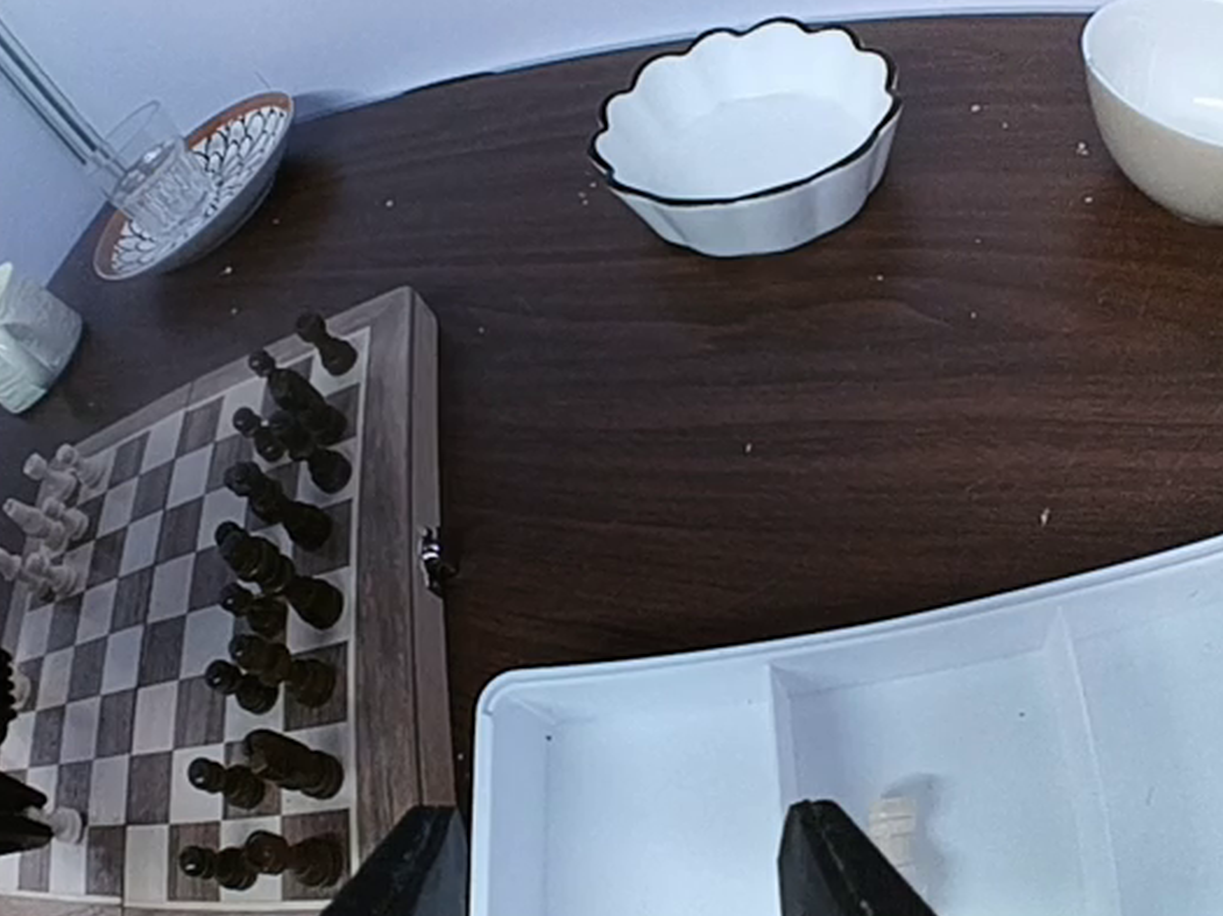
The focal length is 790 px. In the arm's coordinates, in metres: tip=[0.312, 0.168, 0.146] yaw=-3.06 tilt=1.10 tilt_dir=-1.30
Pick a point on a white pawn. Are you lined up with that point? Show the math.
White pawn: pixel (89, 469)
Where the gripper would land, going straight down: (788, 888)
Gap right in the image ≈ -0.348 m
Gap up in the image ≈ 0.197 m
Image right, in the arm's axes = (cos(yaw), sin(yaw)) = (cos(-3.06), sin(-3.06)) = (-0.997, -0.082)
Image up, in the arm's axes = (-sin(yaw), cos(yaw)) = (0.082, -0.997)
Move = gap right * image right + gap up * image up = -0.348 * (-0.997, -0.082) + 0.197 * (0.082, -0.997) = (0.363, -0.168) m
New position = tip + move = (0.312, 0.168) + (0.363, -0.168) = (0.675, 0.000) m
Distance to move = sqrt(0.363^2 + (-0.168)^2) = 0.400 m
Lined up (within 0.02 m)? 0.400 >= 0.02, so no
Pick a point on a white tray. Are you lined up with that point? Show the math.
White tray: pixel (1114, 742)
Where the gripper would land, going straight down: (788, 888)
Gap right in the image ≈ 0.099 m
Gap up in the image ≈ 0.024 m
Image right, in the arm's axes = (cos(yaw), sin(yaw)) = (cos(-3.06), sin(-3.06)) = (-0.997, -0.082)
Image up, in the arm's axes = (-sin(yaw), cos(yaw)) = (0.082, -0.997)
Move = gap right * image right + gap up * image up = 0.099 * (-0.997, -0.082) + 0.024 * (0.082, -0.997) = (-0.097, -0.032) m
New position = tip + move = (0.312, 0.168) + (-0.097, -0.032) = (0.215, 0.136) m
Distance to move = sqrt((-0.097)^2 + (-0.032)^2) = 0.102 m
Lined up (within 0.02 m)? 0.102 >= 0.02, so no
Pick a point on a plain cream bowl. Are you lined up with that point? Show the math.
Plain cream bowl: pixel (1217, 101)
Where the gripper would land, going straight down: (788, 888)
Gap right in the image ≈ 0.246 m
Gap up in the image ≈ 0.255 m
Image right, in the arm's axes = (cos(yaw), sin(yaw)) = (cos(-3.06), sin(-3.06)) = (-0.997, -0.082)
Image up, in the arm's axes = (-sin(yaw), cos(yaw)) = (0.082, -0.997)
Move = gap right * image right + gap up * image up = 0.246 * (-0.997, -0.082) + 0.255 * (0.082, -0.997) = (-0.224, -0.274) m
New position = tip + move = (0.312, 0.168) + (-0.224, -0.274) = (0.088, -0.106) m
Distance to move = sqrt((-0.224)^2 + (-0.274)^2) = 0.354 m
Lined up (within 0.02 m)? 0.354 >= 0.02, so no
